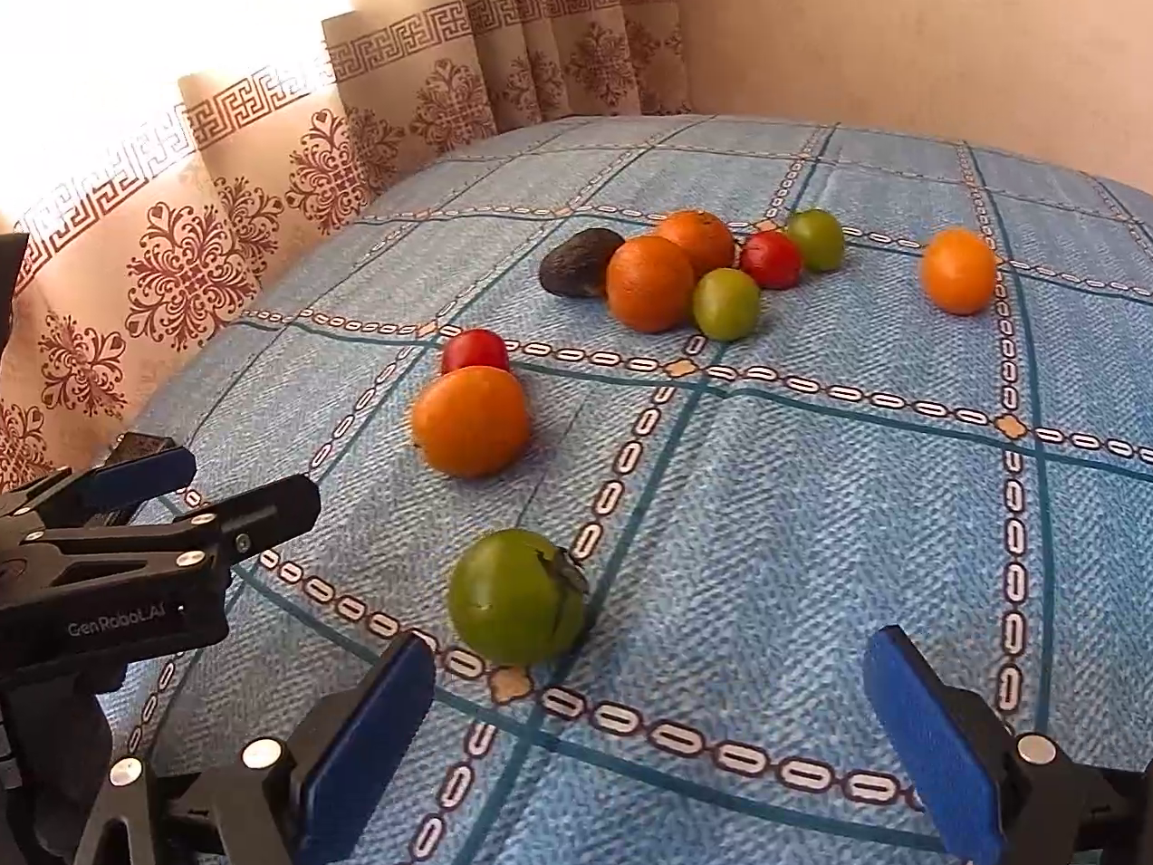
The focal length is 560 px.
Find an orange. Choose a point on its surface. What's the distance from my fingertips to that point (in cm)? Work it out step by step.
Where the fingertips would meet: at (653, 632), depth: about 12.9 cm
Orange: at (470, 418), depth: about 17.2 cm
Ahead = object depth - fingertip depth = 17.2 - 12.9 = 4.3 cm
Right of the fingertips: about -5.8 cm
Down from the fingertips: about -5.6 cm
Straight-line distance = sqrt(ahead^2 + right^2 + down^2) = sqrt(4.3^2 + (-5.8)^2 + (-5.6)^2) = 9.1 cm
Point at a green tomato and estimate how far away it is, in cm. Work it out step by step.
Location: (515, 593)
Opposite edges: (458, 560), (575, 638)
Size in the image = sqrt((575 - 458)^2 + (638 - 560)^2) = 141 px
Actual size: about 3.4 cm
Depth = focal length * actual size / size in the image = 560 * 3.4 / 141 = 13.5 cm
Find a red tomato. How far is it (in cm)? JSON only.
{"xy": [772, 258], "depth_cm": 22.7}
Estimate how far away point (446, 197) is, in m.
0.378
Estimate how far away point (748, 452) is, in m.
0.176
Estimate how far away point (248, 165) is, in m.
0.374
